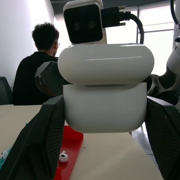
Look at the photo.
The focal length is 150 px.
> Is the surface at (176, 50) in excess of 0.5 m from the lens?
No.
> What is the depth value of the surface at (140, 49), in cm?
7.8 cm.
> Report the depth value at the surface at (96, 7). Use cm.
16.1 cm.
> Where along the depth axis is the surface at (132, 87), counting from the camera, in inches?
3.3 in.
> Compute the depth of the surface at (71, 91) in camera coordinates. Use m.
0.088 m.
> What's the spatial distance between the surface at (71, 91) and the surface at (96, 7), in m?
0.118 m.
